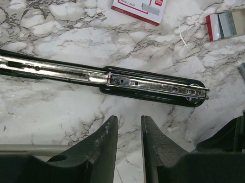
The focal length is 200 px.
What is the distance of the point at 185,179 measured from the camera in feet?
0.117

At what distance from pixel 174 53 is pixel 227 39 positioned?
0.095 meters

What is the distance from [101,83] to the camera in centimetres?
24.7

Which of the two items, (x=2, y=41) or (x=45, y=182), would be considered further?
(x=2, y=41)

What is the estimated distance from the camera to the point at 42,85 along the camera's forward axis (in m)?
0.261

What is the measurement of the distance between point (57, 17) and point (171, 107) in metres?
0.195

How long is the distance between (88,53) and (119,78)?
57 mm

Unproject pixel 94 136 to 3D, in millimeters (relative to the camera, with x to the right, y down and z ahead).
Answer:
(-14, 23, 103)

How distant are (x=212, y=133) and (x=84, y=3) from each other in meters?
0.267

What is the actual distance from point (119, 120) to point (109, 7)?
6.02 inches

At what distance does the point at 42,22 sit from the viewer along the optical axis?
257mm

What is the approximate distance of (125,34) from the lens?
0.905 feet

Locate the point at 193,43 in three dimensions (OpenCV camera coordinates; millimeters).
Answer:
(106, -72, 294)

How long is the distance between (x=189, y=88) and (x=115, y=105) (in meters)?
0.104

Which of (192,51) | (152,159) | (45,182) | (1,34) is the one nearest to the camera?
(45,182)

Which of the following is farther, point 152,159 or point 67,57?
point 67,57

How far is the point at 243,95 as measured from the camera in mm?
314

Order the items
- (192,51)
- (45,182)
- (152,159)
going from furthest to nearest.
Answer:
(192,51)
(152,159)
(45,182)

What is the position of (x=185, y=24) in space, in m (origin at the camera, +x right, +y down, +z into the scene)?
(0.094, -0.099, 0.290)

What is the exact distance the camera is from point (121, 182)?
285mm

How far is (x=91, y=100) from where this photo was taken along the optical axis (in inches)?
10.72

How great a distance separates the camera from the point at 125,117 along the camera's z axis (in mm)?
281

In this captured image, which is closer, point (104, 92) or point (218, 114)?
point (104, 92)
